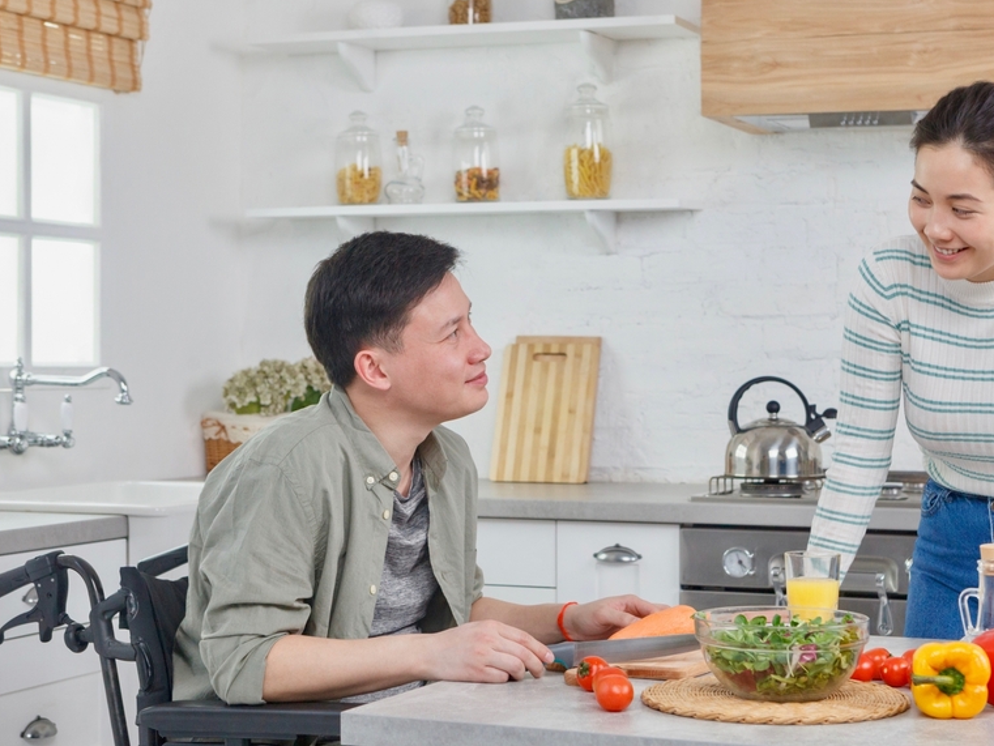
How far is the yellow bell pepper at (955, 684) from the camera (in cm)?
154.1
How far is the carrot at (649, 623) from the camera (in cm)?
198.2
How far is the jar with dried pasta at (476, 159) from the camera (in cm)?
399.8
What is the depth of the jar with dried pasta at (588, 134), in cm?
387.5
